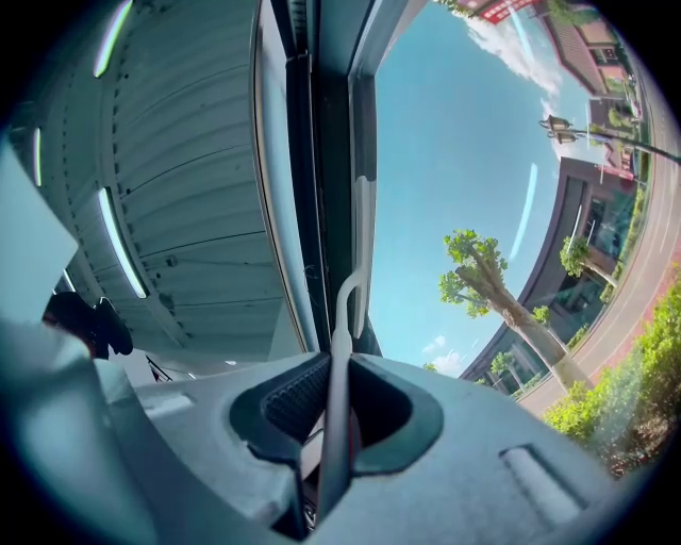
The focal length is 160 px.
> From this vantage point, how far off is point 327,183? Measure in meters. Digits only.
0.249
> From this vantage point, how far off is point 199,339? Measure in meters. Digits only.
1.713
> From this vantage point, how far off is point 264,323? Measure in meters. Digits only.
1.689
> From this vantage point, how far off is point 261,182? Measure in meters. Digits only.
0.202
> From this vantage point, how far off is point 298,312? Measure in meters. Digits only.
0.345
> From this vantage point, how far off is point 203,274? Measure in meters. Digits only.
1.300
